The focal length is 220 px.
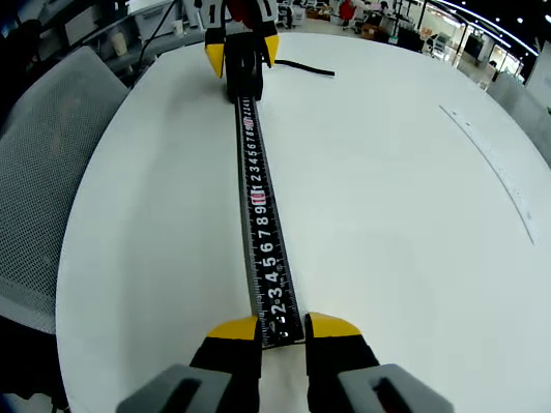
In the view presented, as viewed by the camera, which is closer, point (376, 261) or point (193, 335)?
point (193, 335)

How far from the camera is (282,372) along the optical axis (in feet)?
0.35

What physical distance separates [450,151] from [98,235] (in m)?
0.42

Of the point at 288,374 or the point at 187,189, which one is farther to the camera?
the point at 187,189

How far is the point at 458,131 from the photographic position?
0.836ft

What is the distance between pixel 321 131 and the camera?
0.736 ft

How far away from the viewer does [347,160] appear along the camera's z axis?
0.658 ft

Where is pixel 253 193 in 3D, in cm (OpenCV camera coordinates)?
(-1.7, -1.0, 16.3)

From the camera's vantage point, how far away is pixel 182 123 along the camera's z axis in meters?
0.24

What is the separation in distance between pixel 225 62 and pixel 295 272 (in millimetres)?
249

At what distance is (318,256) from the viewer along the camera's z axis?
0.15 m

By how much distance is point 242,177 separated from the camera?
0.568 feet

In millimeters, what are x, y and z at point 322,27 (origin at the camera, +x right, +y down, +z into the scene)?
(943, -3867, 3463)

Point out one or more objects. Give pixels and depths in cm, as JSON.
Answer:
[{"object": "blade", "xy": [260, 215], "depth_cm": 15.0}]

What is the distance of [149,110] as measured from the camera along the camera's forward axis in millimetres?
265

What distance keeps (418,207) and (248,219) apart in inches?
6.03

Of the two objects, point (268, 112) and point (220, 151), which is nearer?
point (220, 151)

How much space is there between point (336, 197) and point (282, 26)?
477.3 centimetres
